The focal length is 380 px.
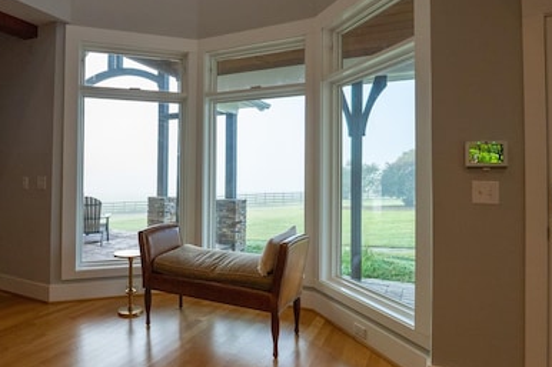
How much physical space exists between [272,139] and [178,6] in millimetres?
1751

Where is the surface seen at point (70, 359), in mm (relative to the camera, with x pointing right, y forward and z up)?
(-1367, 2436, -1165)

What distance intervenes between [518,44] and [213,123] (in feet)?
9.00

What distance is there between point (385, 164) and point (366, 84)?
26.9 inches

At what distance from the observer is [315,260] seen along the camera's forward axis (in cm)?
364

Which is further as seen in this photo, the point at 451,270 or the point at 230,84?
the point at 230,84

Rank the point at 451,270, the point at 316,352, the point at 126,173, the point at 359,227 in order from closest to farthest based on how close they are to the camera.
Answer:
1. the point at 451,270
2. the point at 316,352
3. the point at 359,227
4. the point at 126,173

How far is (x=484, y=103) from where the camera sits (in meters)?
2.24

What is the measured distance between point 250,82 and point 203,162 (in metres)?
0.98

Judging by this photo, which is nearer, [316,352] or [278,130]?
[316,352]

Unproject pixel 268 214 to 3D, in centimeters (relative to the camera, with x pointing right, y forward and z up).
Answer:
(-10, 399, -32)

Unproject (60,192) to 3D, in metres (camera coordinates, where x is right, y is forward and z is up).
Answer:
(-2.12, 3.54, -0.08)

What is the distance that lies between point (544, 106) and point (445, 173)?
56cm

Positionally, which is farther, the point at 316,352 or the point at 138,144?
the point at 138,144

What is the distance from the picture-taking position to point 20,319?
3055 mm

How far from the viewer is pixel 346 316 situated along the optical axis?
315 cm

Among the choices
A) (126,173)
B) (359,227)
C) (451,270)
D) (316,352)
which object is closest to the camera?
(451,270)

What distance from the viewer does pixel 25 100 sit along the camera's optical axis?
3.67m

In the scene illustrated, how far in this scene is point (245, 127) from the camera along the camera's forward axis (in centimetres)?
405

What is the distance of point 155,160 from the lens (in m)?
4.06

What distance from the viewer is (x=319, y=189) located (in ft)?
11.7

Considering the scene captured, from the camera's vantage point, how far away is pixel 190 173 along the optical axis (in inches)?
161

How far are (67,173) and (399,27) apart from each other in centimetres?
316
